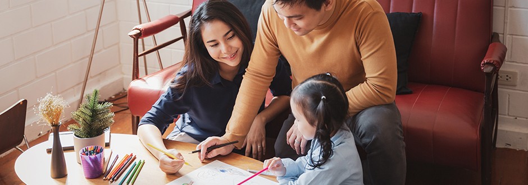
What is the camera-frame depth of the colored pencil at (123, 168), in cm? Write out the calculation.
Edge pixels: (135, 154), (111, 181)
Real size across the line of sight ≈ 10.4 cm
Size in the image = √((135 − 111)² + (181 − 154)²) = 36 px
Focal length ≈ 580 px
Distance from the camera = focal length × real size / size in the image = 580 × 10.4 / 36 = 167.6 cm
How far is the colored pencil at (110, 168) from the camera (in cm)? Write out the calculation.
Edge pixels: (117, 154), (103, 180)
Real size across the line of sight ≈ 8.4 cm
Size in the image = √((117 − 103)² + (180 − 154)²) = 30 px
Distance from the camera = focal length × real size / size in the image = 580 × 8.4 / 30 = 162.4 cm
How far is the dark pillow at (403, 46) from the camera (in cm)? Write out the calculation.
Edge pixels: (404, 12), (404, 94)
Real size across the line of sight ≈ 37.0 cm
Size in the image = 94 − 12 = 82 px
Distance from the camera = focal length × real size / size in the image = 580 × 37.0 / 82 = 261.7 cm
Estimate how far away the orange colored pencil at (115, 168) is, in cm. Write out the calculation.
Edge pixels: (127, 153), (105, 180)
Real size across the line of sight ≈ 9.9 cm
Size in the image = √((127 − 105)² + (180 − 153)²) = 35 px
Distance from the camera = focal length × real size / size in the image = 580 × 9.9 / 35 = 164.1 cm
